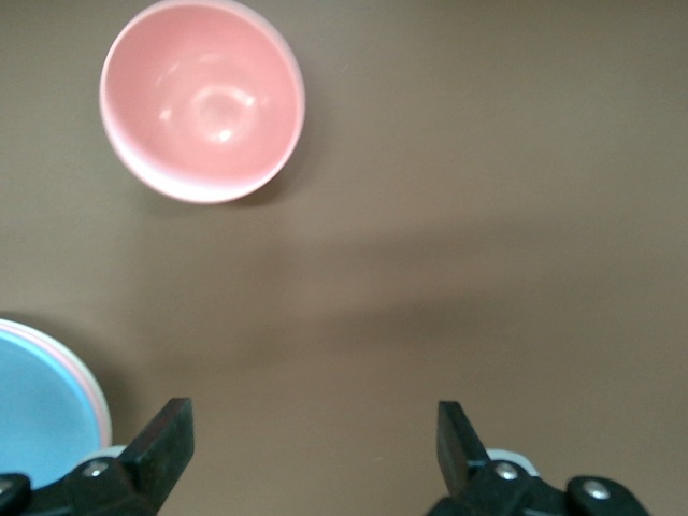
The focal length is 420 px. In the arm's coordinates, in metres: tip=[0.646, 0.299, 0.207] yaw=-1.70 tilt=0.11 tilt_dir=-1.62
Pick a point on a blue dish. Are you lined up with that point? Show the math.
Blue dish: at (38, 414)
Going straight down, the gripper lands at: (307, 301)
Gap right in the image ≈ -0.223 m
Gap up in the image ≈ -0.083 m
Image right, in the arm's axes = (cos(yaw), sin(yaw)) = (cos(-1.70), sin(-1.70)) = (-0.129, -0.992)
Image up, in the arm's axes = (-sin(yaw), cos(yaw)) = (0.992, -0.129)
Move = gap right × image right + gap up × image up = -0.223 × (-0.129, -0.992) + (-0.083) × (0.992, -0.129) = (-0.054, 0.232) m
Target = tip + move = (0.646, 0.299) + (-0.054, 0.232) = (0.592, 0.531) m
Distance to move = √((-0.054)² + 0.232²) = 0.238 m
Lined up (within 0.02 m)? 0.238 ≥ 0.02, so no
